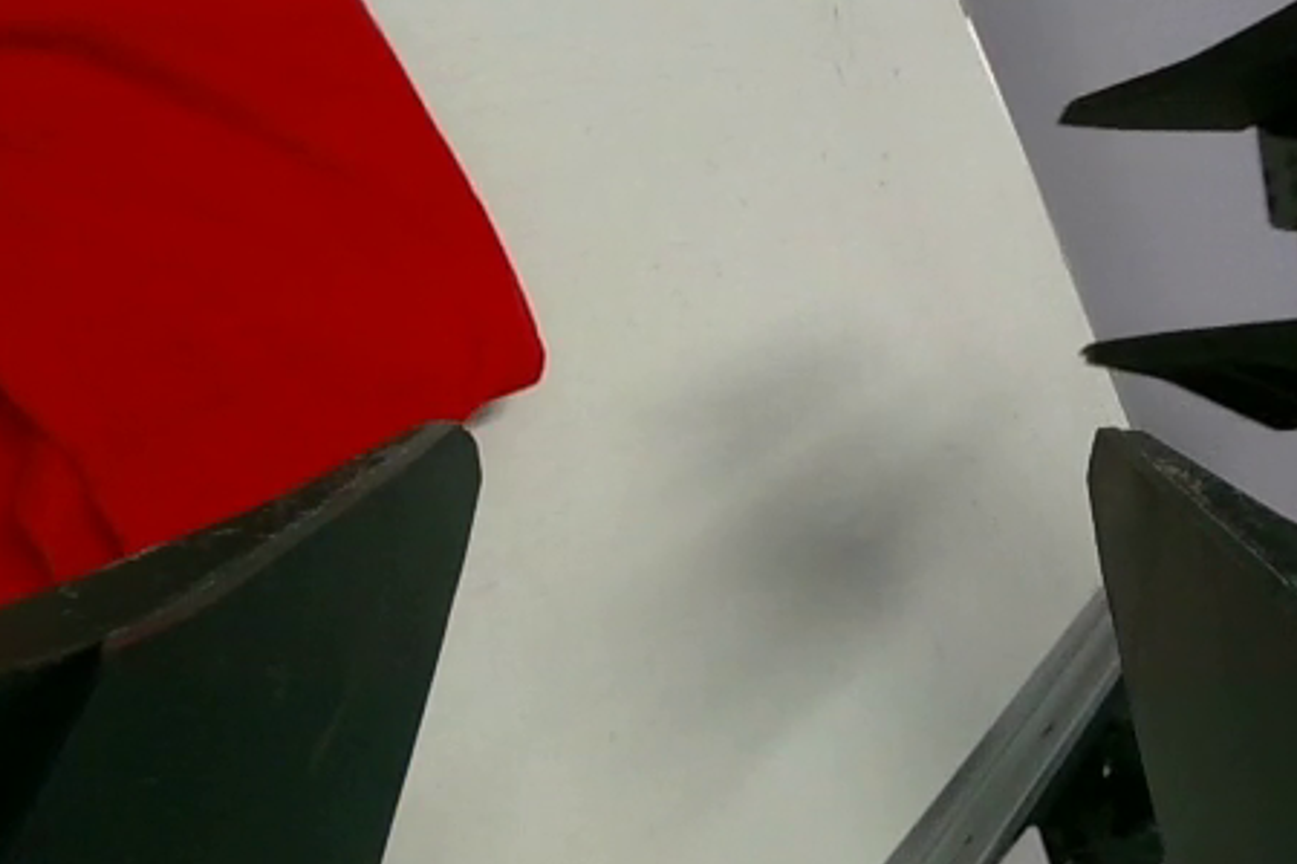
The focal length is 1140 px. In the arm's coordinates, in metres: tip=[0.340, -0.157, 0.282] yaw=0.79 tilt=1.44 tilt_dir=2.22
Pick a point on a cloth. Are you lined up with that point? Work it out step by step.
Cloth: at (215, 270)
Spot straight below the gripper: (79, 688)
Error right in the picture ≈ -0.011 m, ignoring height (the point only appears right of the landing spot because of the viewpoint)
Error up in the picture ≈ 0.110 m
Picture right, in the arm's axes = (cos(yaw), sin(yaw)) = (cos(0.79), sin(0.79)) = (0.704, 0.710)
Picture up, in the arm's axes = (-sin(yaw), cos(yaw)) = (-0.710, 0.704)
Move = error right × picture right + error up × picture up = -0.011 × (0.704, 0.710) + 0.110 × (-0.710, 0.704) = (-0.086, 0.070) m
Goal = tip + move = (0.340, -0.157) + (-0.086, 0.070) = (0.254, -0.087) m
Length of the move = √((-0.086)² + 0.070²) = 0.111 m
Lined up (within 0.02 m)? 0.111 ≥ 0.02, so no
